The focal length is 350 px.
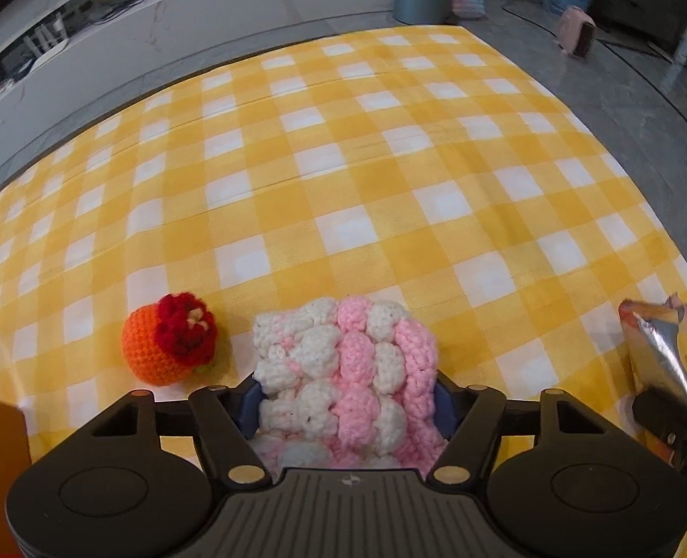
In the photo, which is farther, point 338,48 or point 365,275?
point 338,48

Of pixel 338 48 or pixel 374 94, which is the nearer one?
pixel 374 94

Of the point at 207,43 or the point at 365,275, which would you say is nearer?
the point at 365,275

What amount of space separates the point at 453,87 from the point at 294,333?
0.233 m

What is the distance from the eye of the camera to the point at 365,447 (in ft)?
0.353

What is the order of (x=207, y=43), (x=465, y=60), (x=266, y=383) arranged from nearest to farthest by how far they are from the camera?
(x=266, y=383)
(x=465, y=60)
(x=207, y=43)

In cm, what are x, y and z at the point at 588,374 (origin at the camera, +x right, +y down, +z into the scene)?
(12.6, 4.8, 14.4)

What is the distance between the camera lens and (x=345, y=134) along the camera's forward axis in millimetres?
216

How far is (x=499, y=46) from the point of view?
3.596 feet

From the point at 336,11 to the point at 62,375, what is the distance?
1.594 metres

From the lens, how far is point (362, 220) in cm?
18.5

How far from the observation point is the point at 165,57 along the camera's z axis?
1103mm

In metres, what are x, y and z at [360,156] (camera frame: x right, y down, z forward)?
(0.010, -0.075, 0.206)

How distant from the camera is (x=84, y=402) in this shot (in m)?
0.143

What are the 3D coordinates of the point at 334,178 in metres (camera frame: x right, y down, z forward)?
(-0.005, -0.059, 0.198)

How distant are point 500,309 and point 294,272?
0.342 ft

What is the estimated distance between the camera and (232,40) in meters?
1.163

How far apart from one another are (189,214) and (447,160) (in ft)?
0.523

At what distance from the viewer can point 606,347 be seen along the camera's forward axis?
149 millimetres

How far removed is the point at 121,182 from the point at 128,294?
0.100 m

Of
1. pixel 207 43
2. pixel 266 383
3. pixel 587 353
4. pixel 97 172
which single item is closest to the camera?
pixel 266 383

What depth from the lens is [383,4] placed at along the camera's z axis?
1199mm

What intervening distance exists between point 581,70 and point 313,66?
4.916 ft
